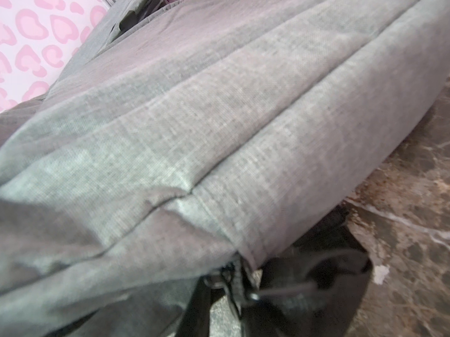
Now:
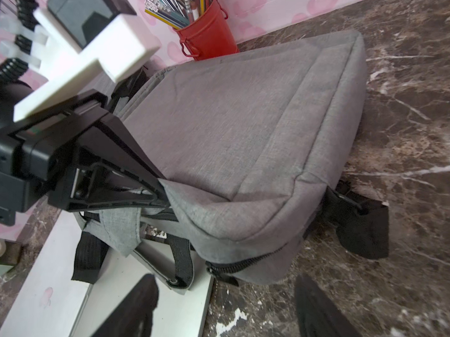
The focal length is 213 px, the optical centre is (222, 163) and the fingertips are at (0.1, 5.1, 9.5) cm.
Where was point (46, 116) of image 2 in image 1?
out of view
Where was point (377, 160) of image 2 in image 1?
[399, 194]
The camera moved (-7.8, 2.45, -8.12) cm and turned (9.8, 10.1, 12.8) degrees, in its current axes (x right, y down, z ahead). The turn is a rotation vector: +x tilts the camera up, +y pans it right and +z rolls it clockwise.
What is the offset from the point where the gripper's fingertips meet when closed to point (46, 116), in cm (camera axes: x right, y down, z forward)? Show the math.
In image 1: out of view, so can't triangulate
Estimated depth ≈ 13.7 cm
Right of the camera = (x − centre x) × depth / focal length = (46 − 222) × 13.7 / 213 = -11.3 cm
Down from the camera = (y − centre y) × depth / focal length = (116 − 163) × 13.7 / 213 = -3.0 cm
Offset = (right, down, depth) − fingertips = (-11.3, -3.0, 13.7) − (0.1, 5.1, 9.5) = (-11.4, -8.1, 4.2) cm
Between the fingers? no
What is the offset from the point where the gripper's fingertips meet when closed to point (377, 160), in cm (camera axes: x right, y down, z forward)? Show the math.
In image 1: (399, 194)
Lens distortion: small
Without the rotation = (399, 194) rotated by (-9.8, -10.1, -12.8) degrees = (352, 193)
Parallax in y = 193 − 160 = 33 px
Pixels from centre = 193 − 163 = 30 px
Depth = (focal length × move down − pixels from centre × move ahead) / parallax = (213 × 2.45 − 30 × (-8.12)) / 33 = (521.85 − (-243.6)) / 33 = 765.45 / 33 = 23.2 cm
Right of the camera = (x − centre x) × depth / focal length = (377 − 222) × 23.2 / 213 = 16.9 cm
Down from the camera = (y − centre y) × depth / focal length = (160 − 163) × 23.2 / 213 = -0.3 cm
Offset = (right, down, depth) − fingertips = (16.9, -0.3, 23.2) − (0.1, 5.1, 9.5) = (16.8, -5.4, 13.7) cm
Between the fingers? no
